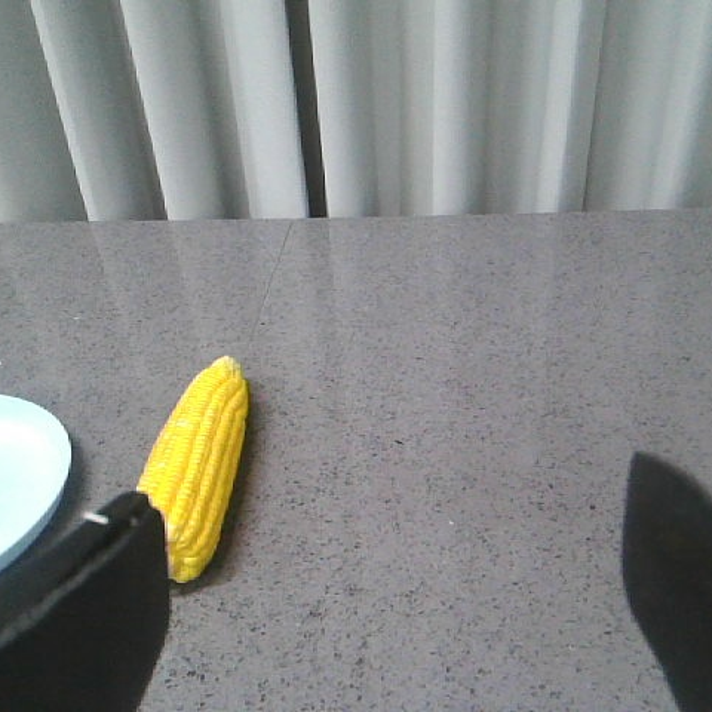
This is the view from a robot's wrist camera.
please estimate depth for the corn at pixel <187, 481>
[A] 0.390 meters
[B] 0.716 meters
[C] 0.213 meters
[A]

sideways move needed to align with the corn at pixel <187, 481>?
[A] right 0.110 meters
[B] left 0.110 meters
[B]

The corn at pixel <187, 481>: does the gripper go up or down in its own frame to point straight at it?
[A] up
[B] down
[B]

